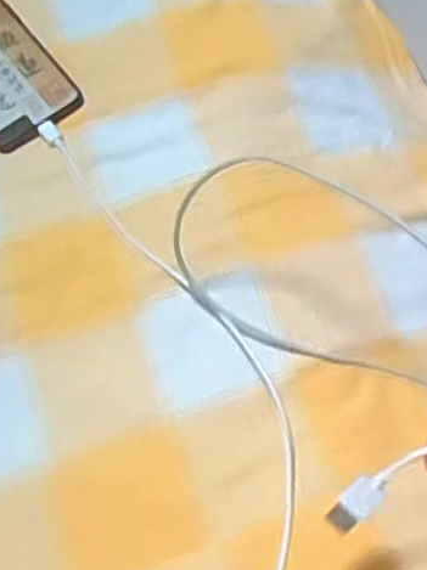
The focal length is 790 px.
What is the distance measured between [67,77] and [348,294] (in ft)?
0.842

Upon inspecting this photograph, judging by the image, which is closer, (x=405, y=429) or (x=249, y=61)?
(x=405, y=429)

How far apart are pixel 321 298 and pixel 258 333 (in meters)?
0.047

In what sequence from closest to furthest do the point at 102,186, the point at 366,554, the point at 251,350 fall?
1. the point at 366,554
2. the point at 251,350
3. the point at 102,186

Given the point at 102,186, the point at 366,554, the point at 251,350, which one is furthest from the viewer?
the point at 102,186

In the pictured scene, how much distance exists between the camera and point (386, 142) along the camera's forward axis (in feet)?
1.918

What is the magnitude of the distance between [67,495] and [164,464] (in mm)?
57

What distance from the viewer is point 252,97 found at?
0.560m

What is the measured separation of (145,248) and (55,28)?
203mm

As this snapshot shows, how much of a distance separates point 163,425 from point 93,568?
8.4cm

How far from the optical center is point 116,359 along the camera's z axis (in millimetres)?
489

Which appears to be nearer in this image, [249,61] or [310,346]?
[310,346]

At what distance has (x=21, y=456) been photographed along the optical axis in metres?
0.460

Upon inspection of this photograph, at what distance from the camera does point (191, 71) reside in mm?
559

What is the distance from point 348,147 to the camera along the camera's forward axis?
0.570 meters

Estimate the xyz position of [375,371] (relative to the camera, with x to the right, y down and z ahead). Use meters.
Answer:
(0.098, 0.051, 0.491)

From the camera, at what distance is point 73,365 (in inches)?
19.14

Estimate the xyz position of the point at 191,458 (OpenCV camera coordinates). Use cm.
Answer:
(-1.3, 9.8, 46.2)

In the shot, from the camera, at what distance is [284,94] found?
568 millimetres

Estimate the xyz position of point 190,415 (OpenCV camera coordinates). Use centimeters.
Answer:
(-1.4, 7.5, 47.3)

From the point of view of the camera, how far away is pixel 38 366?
0.486m

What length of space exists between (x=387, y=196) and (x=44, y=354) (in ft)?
0.844

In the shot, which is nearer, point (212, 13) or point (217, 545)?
point (217, 545)
